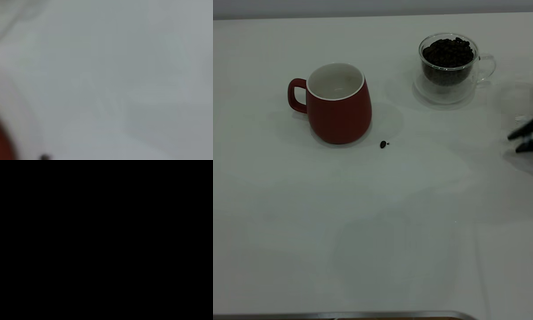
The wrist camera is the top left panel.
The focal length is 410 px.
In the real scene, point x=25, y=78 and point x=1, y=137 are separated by 6.9 centimetres, point to point.
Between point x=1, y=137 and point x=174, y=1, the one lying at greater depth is point x=1, y=137.
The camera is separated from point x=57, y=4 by 19.7 centimetres.
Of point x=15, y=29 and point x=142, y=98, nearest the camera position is point x=142, y=98.
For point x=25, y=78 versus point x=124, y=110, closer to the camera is point x=124, y=110.
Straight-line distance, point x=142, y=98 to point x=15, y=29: 8.6 centimetres.
